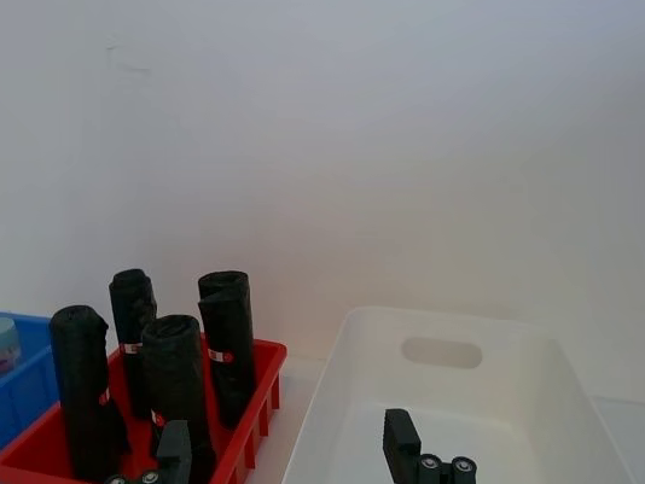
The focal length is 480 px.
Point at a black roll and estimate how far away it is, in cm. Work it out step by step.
Position in the image: (97, 432)
Endpoints: (60, 399), (108, 391)
Apparent span = sqrt((108 - 60)^2 + (399 - 391)^2) = 49 px
Real span ≈ 3.7 cm
Distance from the camera = focal length * real span / apparent span = 480 * 3.7 / 49 = 36.2 cm
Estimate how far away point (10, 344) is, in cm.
51.5
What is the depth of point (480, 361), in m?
0.470
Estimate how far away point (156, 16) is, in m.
0.508
